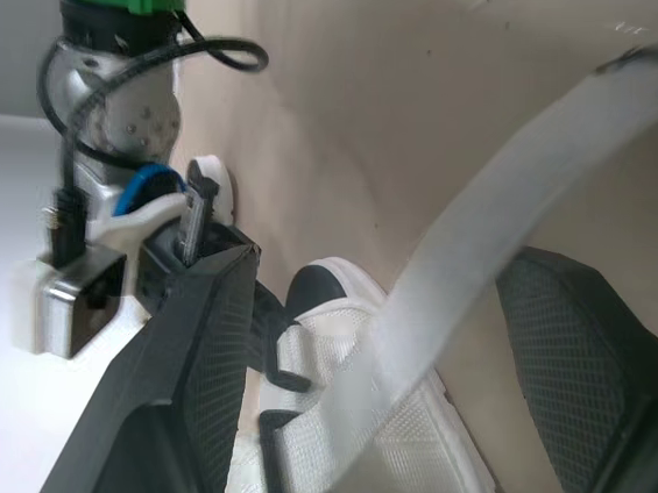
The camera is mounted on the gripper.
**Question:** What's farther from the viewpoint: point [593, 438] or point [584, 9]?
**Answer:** Point [584, 9]

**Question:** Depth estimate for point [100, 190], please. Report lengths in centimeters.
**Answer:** About 26.0 centimeters

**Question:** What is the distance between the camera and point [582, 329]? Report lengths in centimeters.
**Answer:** About 6.7 centimeters

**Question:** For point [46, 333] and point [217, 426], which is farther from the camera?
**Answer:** Point [46, 333]

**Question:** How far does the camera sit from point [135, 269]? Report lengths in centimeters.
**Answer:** About 22.6 centimeters

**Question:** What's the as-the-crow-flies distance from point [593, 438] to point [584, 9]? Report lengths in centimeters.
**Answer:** About 10.3 centimeters

